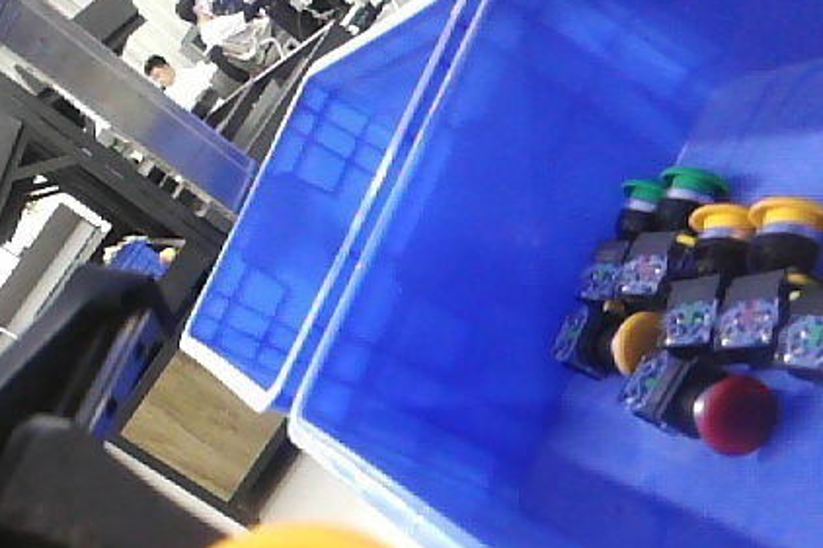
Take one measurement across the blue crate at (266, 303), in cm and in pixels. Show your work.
Actual size ≈ 31.3 cm
Edges: (229, 385), (404, 14)
Size in the image = √((404 - 229)² + (385 - 14)²) = 410 px
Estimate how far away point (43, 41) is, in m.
0.961
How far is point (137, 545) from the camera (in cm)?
16.0
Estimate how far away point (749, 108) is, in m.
0.563
